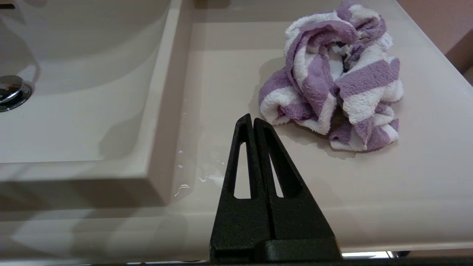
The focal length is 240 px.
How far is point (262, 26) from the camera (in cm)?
37.1
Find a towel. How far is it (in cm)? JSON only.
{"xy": [332, 85], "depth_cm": 23.1}
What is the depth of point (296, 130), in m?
0.26
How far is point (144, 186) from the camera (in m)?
0.19
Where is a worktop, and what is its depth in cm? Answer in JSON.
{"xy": [425, 155], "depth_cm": 23.5}
